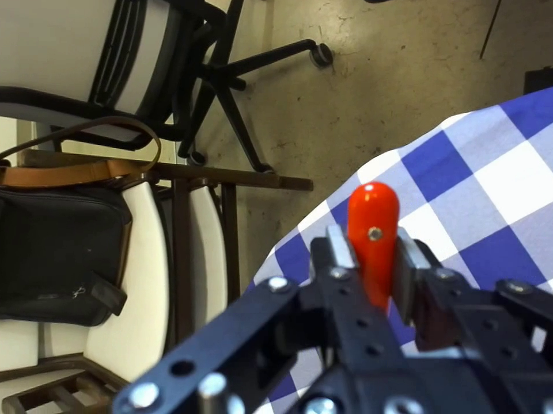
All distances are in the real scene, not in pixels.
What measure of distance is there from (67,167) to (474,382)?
3.306ft

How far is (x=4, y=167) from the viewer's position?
93.2cm

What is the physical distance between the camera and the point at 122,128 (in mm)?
1083

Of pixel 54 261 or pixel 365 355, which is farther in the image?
pixel 54 261

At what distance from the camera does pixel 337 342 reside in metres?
0.096

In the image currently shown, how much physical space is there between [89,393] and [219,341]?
1.091m

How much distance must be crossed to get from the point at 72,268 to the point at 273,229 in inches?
27.33

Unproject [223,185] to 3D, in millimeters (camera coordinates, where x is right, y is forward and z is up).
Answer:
(-145, 1172, 60)

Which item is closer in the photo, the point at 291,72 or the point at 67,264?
the point at 67,264

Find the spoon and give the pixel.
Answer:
(372, 250)

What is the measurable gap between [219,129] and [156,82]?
717mm

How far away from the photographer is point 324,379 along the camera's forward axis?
91mm

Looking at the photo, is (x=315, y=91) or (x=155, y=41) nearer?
(x=155, y=41)

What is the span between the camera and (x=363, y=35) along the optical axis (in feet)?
4.339

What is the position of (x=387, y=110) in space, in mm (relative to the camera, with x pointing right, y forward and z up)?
(332, 1250, 288)

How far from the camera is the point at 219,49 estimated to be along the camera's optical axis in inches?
56.91

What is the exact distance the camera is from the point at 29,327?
1212 millimetres

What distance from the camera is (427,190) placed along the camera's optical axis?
33.8 centimetres
